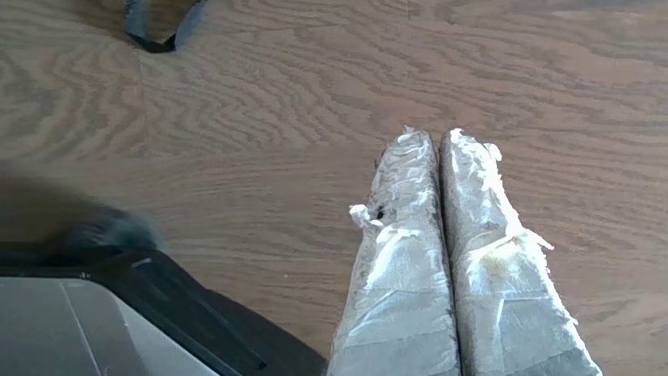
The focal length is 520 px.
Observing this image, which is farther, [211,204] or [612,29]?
[211,204]

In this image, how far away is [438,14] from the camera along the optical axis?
21.12 inches

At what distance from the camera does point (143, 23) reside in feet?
1.946

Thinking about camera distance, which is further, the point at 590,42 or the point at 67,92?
the point at 67,92

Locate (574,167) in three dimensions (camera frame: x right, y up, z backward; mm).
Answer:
(258, 21, -534)

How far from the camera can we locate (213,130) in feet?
1.964

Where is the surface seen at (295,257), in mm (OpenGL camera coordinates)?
(-42, -80, -604)

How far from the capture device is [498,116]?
540mm

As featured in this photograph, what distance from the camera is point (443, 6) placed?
1.754ft

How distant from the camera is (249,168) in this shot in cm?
59.8

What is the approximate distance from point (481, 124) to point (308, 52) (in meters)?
0.201

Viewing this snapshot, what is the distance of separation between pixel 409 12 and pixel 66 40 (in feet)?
1.253

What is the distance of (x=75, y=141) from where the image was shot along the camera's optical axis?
0.628 m

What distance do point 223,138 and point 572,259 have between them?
0.409 m

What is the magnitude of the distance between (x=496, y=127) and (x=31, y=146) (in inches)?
20.80

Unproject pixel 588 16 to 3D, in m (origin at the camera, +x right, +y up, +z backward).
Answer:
(0.263, 0.177, -0.510)

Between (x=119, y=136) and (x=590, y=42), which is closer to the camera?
(x=590, y=42)

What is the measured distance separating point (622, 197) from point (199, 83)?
47.8cm

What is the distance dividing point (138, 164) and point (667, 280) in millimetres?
606

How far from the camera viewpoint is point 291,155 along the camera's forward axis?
58.7 cm

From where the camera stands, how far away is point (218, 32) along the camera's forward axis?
1.906 feet
